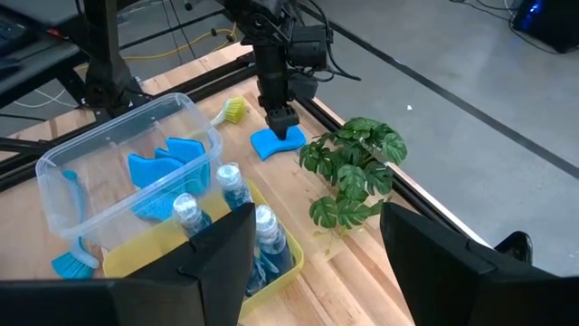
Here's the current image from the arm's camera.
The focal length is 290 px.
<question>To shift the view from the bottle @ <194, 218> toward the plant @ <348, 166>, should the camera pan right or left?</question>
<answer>right</answer>
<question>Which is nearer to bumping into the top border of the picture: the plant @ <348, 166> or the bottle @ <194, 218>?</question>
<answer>the plant</answer>
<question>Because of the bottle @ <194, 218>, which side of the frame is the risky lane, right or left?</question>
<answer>left</answer>
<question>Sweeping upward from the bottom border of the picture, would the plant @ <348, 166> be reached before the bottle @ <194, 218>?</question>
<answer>no</answer>
